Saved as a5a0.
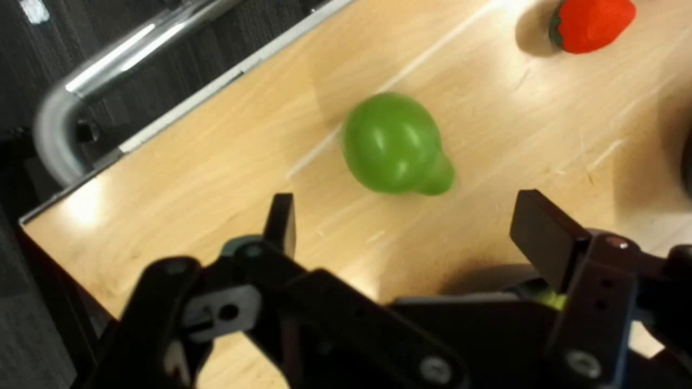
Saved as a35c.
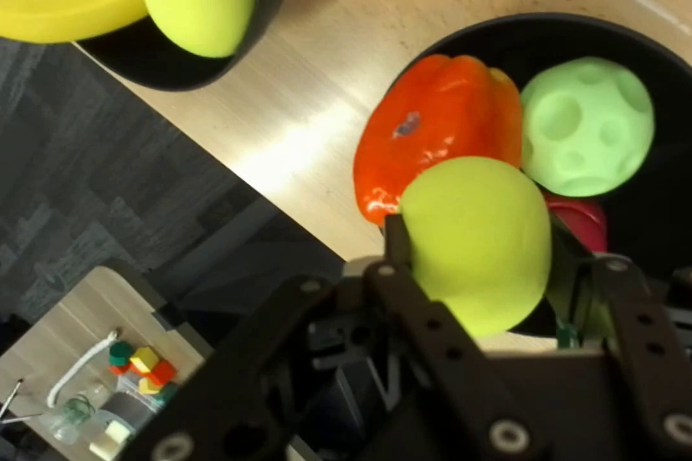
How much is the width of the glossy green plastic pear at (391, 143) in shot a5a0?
Roughly 6.1 cm.
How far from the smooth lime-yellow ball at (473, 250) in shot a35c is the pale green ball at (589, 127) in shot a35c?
Around 8.6 cm.
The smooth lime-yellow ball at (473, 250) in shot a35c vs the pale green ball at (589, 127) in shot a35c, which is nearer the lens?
Pretty sure it's the smooth lime-yellow ball.
